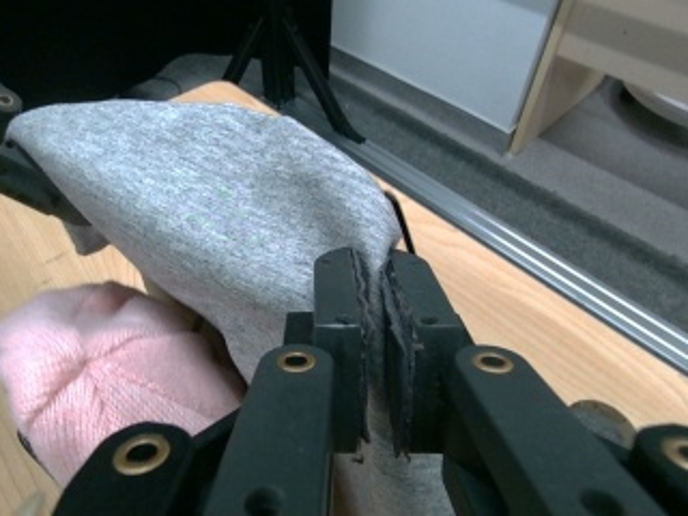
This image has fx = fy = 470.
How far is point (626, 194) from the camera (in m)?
1.303
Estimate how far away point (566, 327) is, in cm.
36.2
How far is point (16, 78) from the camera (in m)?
1.233
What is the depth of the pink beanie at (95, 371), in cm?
13.7
